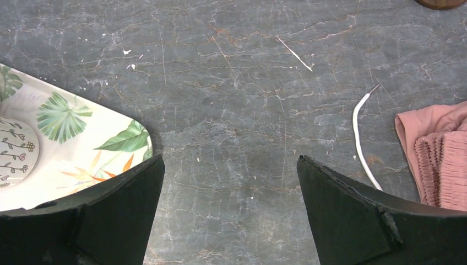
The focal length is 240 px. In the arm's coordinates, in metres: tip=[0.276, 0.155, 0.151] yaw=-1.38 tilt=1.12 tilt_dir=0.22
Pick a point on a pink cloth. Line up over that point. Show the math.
Pink cloth: pixel (430, 127)
Where the gripper would land: (237, 174)
Error right in the picture ≈ 0.227 m
Error up in the picture ≈ 0.053 m
Picture right, in the arm's axes = (cos(yaw), sin(yaw)) = (cos(-1.38), sin(-1.38)) = (0.190, -0.982)
Picture up, in the arm's axes = (-sin(yaw), cos(yaw)) = (0.982, 0.190)
Move = error right * picture right + error up * picture up = 0.227 * (0.190, -0.982) + 0.053 * (0.982, 0.190) = (0.095, -0.213) m
Target = tip + move = (0.276, 0.155) + (0.095, -0.213) = (0.371, -0.058) m
Distance to move = sqrt(0.095^2 + (-0.213)^2) = 0.233 m
Lined up already (within 0.02 m)? 0.233 >= 0.02, so no
